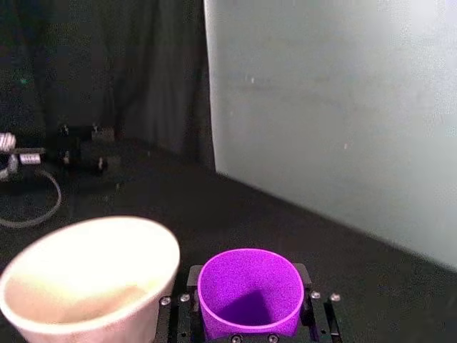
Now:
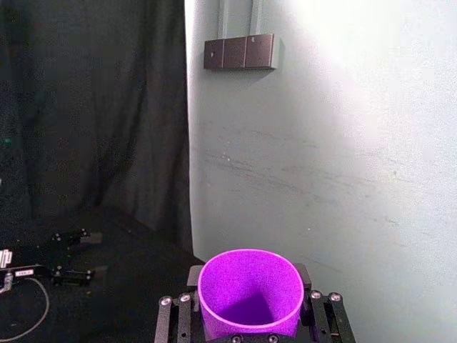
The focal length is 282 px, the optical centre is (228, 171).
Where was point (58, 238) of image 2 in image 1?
[67, 131]
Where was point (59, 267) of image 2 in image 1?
[68, 153]
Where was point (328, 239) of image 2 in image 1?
[369, 155]
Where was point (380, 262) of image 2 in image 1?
[431, 173]
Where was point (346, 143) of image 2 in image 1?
[395, 34]
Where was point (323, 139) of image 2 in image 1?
[365, 35]
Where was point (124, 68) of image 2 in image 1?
out of view
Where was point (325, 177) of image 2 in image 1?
[366, 81]
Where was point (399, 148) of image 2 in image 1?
out of view
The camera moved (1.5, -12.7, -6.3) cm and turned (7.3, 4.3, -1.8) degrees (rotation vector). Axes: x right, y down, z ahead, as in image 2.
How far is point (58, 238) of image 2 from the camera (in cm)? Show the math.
In image 1: (67, 131)
Lens distortion: small
Without the rotation = (67, 131) rotated by (-7.3, -4.3, 1.8) degrees = (41, 161)
Disparity in y = 161 - 238 = -77 px
Pixels from centre = 161 - 171 = -10 px
Depth = (focal length · move down - pixels from centre · move ahead) / disparity = (282 · (-12.7) - (-10) · (-6.3)) / (-77) = (-3581.4 - 63) / (-77) = -3644.4 / (-77) = 47.3 cm
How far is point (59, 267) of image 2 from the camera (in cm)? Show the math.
In image 1: (68, 153)
Lens distortion: small
Without the rotation = (68, 153) rotated by (-7.3, -4.3, 1.8) degrees = (39, 183)
Disparity in y = 183 - 267 = -84 px
Pixels from centre = 183 - 171 = 12 px
Depth = (focal length · move down - pixels from centre · move ahead) / disparity = (282 · (-12.7) - 12 · (-6.3)) / (-84) = (-3581.4 - (-75.6)) / (-84) = -3505.8 / (-84) = 41.7 cm
